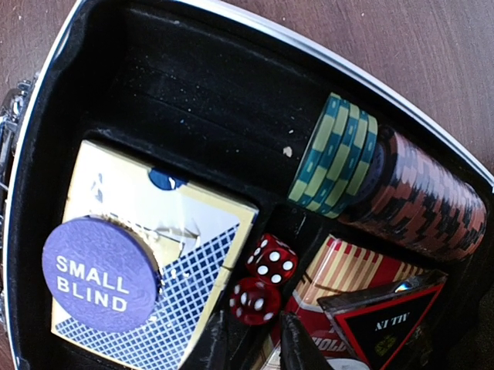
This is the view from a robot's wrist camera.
Query: quick one: wrist camera frame, up or down for the fingers to point at the red dice at <270, 260>
Result: up
Query: Horizontal alignment with the card box at <208, 254> requires moving which way, left or right?
Result: left
Query: my fingertips and the packed chips at <432, 204>, less than 1 inch apart? Return a boolean.
Result: False
Query: What's the forward offset of the card box at <208, 254> from the fingertips along the tool axis? Answer in inches.
Result: 0.2
Query: depth of the red dice at <270, 260>
Answer in inches.
Result: 3.7
Query: how much up/down does the arm need to go, in the gripper's frame, to face the card box at <208, 254> straight on
Answer in inches. Positive means down.
Result: -1.2
Query: lateral offset of the red dice at <270, 260> from the gripper fingers? Answer in inches. Count right as positive.
Result: 0.2
